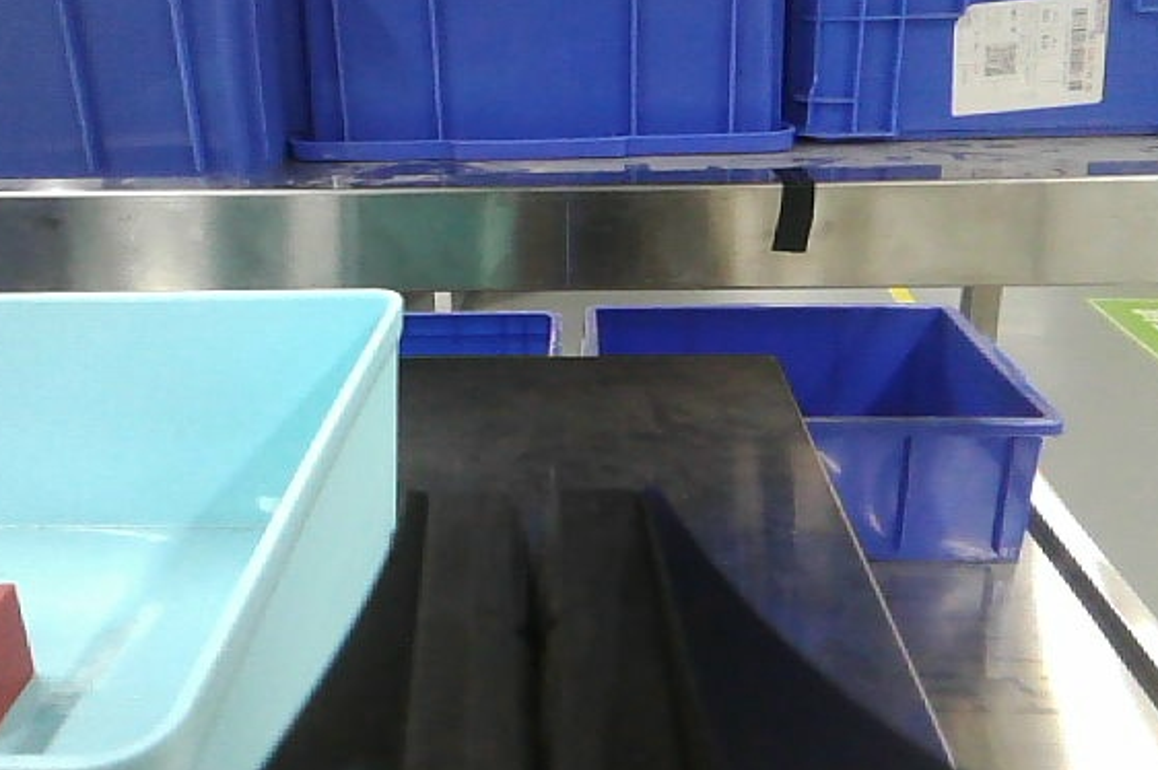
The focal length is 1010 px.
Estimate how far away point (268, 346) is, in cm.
39.1
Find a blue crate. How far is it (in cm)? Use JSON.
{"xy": [582, 23], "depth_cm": 70.0}
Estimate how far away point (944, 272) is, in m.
0.557
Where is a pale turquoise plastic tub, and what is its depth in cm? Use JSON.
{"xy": [169, 462], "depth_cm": 40.9}
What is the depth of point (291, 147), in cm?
71.0
